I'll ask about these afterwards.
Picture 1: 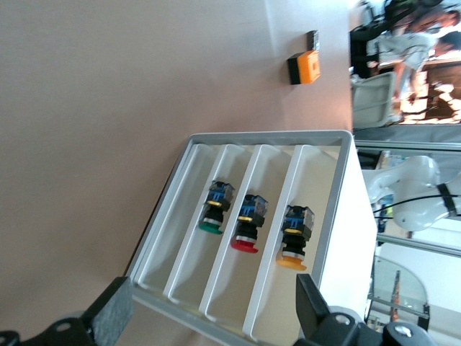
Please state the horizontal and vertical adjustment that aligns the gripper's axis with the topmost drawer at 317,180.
That's 0.127 meters right and 0.036 meters up.
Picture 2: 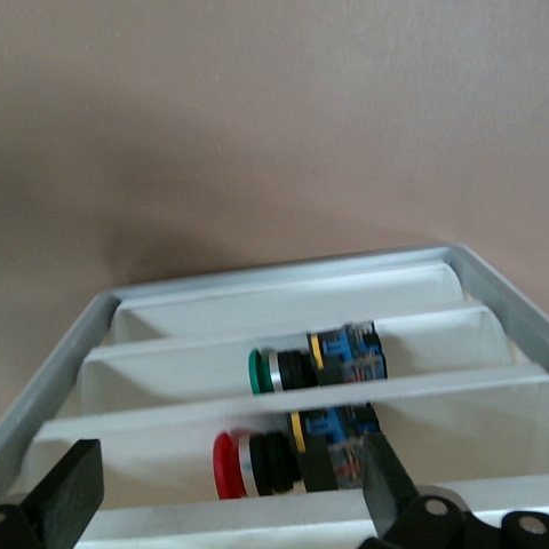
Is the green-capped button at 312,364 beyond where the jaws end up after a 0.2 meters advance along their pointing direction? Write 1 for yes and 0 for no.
0
